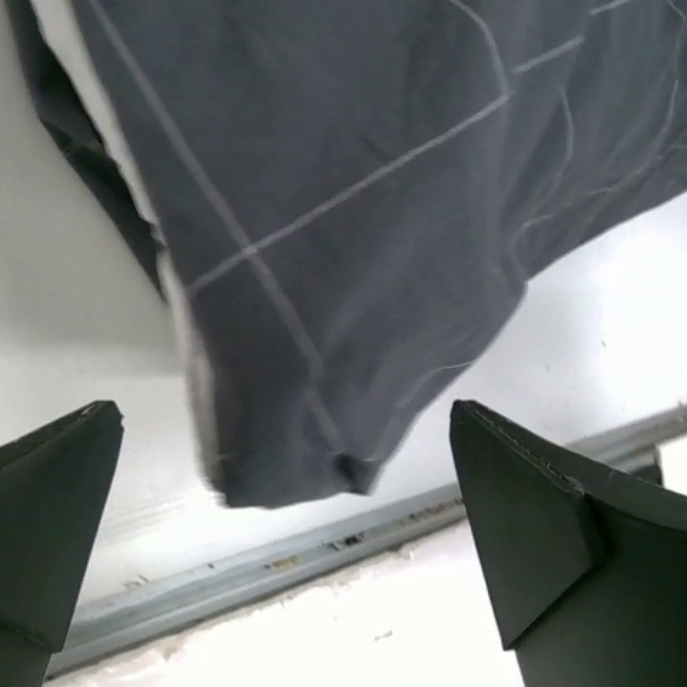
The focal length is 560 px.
* **gripper approach distance the grey strip at pixel (271, 573):** 1.3 inches
* **the grey strip at pixel (271, 573) left-right relation to gripper:** left
